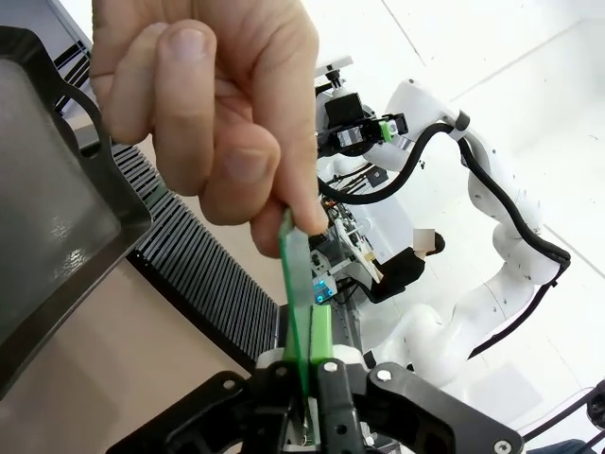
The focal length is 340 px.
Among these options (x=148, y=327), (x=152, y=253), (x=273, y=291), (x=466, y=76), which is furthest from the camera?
(x=466, y=76)

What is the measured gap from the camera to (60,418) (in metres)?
0.202

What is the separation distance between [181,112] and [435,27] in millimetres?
4284

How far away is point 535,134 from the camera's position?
12.777 feet

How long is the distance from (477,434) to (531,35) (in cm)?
502.6

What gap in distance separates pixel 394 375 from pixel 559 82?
534.5cm

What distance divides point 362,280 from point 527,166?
2945mm

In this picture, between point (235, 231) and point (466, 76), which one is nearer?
point (235, 231)

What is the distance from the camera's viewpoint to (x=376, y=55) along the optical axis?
3.487m

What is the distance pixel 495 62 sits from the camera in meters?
3.458

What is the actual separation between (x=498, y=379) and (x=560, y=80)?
403.2cm

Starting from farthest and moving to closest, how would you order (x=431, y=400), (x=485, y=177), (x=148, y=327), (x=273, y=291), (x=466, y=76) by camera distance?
1. (x=466, y=76)
2. (x=273, y=291)
3. (x=485, y=177)
4. (x=148, y=327)
5. (x=431, y=400)

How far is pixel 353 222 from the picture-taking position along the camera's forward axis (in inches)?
105.35

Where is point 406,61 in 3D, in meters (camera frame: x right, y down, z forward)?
(1.198, -1.984, 3.517)

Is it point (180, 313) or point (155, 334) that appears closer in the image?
point (155, 334)

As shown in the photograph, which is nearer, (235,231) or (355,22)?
(235,231)

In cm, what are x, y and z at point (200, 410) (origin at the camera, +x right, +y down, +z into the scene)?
(-3.0, 5.2, 8.8)

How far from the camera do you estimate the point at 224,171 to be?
0.367 ft

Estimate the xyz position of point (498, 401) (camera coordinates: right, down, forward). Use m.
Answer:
(1.556, 1.345, 2.175)

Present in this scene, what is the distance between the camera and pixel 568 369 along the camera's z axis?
6.619 ft

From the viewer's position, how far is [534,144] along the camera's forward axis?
398.3cm

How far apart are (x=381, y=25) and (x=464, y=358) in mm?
3738

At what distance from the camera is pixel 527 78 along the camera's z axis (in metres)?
3.523
